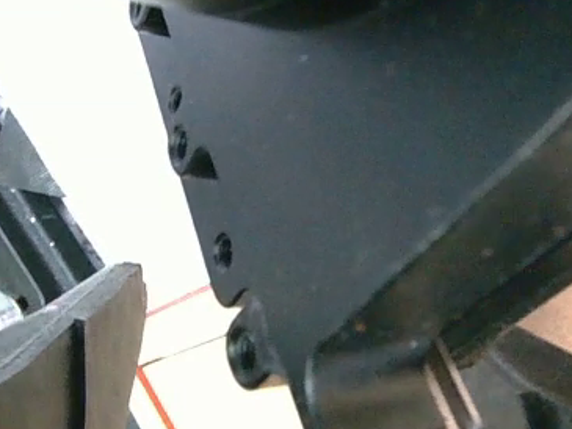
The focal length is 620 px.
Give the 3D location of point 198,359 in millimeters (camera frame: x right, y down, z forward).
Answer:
(-32, 53, 229)

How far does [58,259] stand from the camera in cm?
26.1

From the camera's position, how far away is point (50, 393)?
8.9 cm

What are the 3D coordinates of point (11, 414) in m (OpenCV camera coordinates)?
(-0.034, 0.025, 0.077)

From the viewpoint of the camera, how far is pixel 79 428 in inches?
3.95

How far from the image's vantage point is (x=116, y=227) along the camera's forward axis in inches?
9.16

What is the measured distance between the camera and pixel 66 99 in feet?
0.739

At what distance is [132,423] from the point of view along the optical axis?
274mm

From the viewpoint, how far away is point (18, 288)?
0.906 ft

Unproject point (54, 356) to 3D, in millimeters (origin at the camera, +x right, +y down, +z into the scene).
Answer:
(-34, 21, 90)

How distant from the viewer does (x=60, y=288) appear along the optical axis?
0.883 feet

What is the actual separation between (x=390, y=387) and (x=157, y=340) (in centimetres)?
20.4

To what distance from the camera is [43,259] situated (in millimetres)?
269
